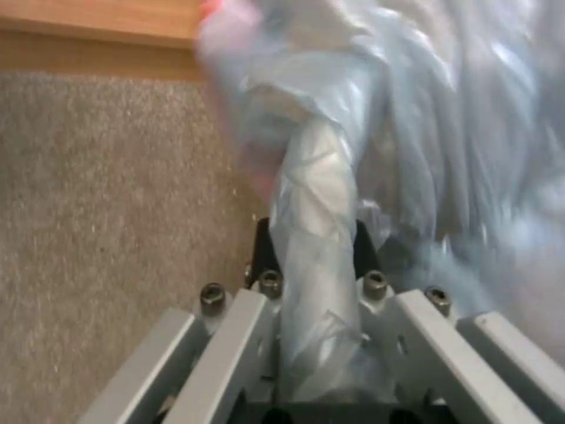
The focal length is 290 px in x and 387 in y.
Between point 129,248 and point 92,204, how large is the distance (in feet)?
0.18

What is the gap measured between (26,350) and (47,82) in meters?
0.23

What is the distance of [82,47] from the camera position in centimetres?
31.8

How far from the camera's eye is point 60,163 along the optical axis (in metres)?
0.32

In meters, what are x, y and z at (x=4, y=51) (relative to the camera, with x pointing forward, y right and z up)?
(0.306, -0.300, 0.128)

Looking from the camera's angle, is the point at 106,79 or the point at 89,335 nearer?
the point at 89,335

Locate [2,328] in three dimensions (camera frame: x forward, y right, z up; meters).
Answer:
(0.260, -0.258, -0.081)

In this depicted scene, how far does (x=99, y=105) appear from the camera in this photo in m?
0.35

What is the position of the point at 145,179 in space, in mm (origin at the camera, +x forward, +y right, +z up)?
(340, -164, 28)

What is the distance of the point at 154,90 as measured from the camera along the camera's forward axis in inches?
14.86

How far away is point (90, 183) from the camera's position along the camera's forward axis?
0.32 meters

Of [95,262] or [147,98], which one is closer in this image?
[95,262]

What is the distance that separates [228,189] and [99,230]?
0.15 m

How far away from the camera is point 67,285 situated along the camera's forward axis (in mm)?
284

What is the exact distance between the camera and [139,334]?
0.969ft

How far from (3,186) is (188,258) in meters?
0.19

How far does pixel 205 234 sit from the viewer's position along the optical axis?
1.139 ft

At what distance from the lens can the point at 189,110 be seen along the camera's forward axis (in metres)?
0.39

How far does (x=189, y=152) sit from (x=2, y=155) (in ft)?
0.62

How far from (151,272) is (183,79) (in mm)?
201
